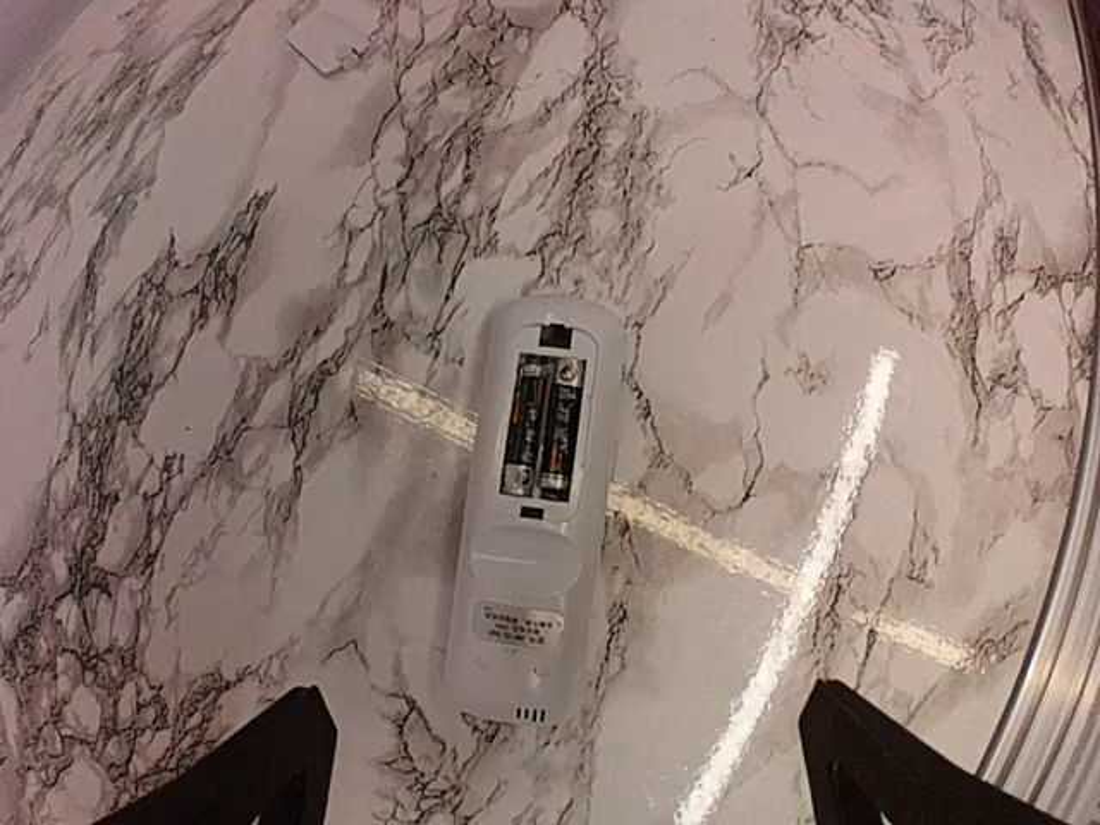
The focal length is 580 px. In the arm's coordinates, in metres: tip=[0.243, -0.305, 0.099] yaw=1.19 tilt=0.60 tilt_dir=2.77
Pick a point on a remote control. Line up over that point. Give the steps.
Remote control: pixel (530, 518)
Spot straight below the gripper: (570, 644)
Gap right in the picture ~ -0.011 m
Gap up in the picture ~ 0.040 m
Picture right, in the arm's axes = (cos(yaw), sin(yaw)) = (cos(1.19), sin(1.19)) = (0.372, 0.928)
Picture up, in the arm's axes = (-sin(yaw), cos(yaw)) = (-0.928, 0.372)
Move = gap right * picture right + gap up * picture up = -0.011 * (0.372, 0.928) + 0.040 * (-0.928, 0.372) = (-0.041, 0.005) m
Target = tip + move = (0.243, -0.305) + (-0.041, 0.005) = (0.202, -0.300) m
Distance to move = sqrt((-0.041)**2 + 0.005**2) = 0.041 m
Lined up already (within 0.02 m)? 0.041 >= 0.02, so no
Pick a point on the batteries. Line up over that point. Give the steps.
Batteries: pixel (545, 425)
Spot straight below the gripper: (570, 644)
Gap right in the picture ~ -0.006 m
Gap up in the picture ~ 0.069 m
Picture right, in the arm's axes = (cos(yaw), sin(yaw)) = (cos(1.19), sin(1.19)) = (0.372, 0.928)
Picture up, in the arm's axes = (-sin(yaw), cos(yaw)) = (-0.928, 0.372)
Move = gap right * picture right + gap up * picture up = -0.006 * (0.372, 0.928) + 0.069 * (-0.928, 0.372) = (-0.066, 0.020) m
Target = tip + move = (0.243, -0.305) + (-0.066, 0.020) = (0.177, -0.285) m
Distance to move = sqrt((-0.066)**2 + 0.020**2) = 0.069 m
Lined up already (within 0.02 m)? 0.069 >= 0.02, so no
